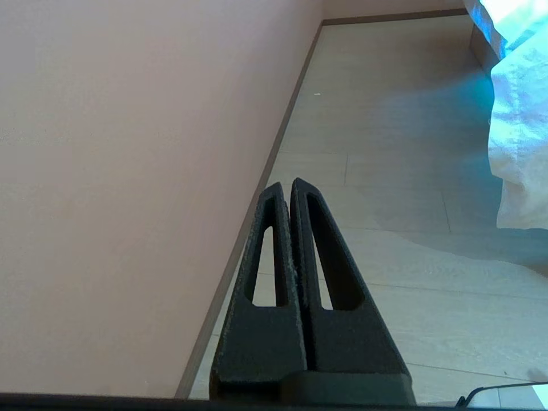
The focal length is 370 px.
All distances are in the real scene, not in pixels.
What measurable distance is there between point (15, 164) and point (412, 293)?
85.1 centimetres

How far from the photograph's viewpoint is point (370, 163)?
4.403ft

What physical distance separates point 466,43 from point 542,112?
5.440ft

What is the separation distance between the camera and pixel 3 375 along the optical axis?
1.150ft

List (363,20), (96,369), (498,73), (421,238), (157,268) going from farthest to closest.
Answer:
1. (363,20)
2. (421,238)
3. (498,73)
4. (157,268)
5. (96,369)

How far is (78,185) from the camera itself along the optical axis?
44.6 cm

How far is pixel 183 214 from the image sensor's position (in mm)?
729

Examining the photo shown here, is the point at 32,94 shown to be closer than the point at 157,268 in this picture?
Yes

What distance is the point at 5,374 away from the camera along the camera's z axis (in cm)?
35.5

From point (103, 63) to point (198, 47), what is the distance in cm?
32.7

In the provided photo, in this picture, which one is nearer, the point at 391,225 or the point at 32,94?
the point at 32,94

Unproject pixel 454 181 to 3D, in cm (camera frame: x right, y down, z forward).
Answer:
(57.6, -7.7, 120.6)

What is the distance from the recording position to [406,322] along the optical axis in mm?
854

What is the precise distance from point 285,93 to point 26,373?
1430 mm

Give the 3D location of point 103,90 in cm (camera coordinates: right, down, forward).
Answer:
(-22.9, -15.5, 48.6)

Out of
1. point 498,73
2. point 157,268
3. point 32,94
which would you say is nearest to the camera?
point 32,94

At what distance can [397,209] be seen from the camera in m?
1.142

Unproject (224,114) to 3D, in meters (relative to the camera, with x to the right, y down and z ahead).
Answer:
(-0.124, -0.230, 0.930)

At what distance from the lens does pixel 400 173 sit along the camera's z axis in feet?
4.171

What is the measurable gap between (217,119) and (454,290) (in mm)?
699

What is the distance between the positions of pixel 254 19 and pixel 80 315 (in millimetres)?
1015

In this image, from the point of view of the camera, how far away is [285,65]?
5.209 feet

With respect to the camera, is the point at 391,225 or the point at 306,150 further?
the point at 306,150
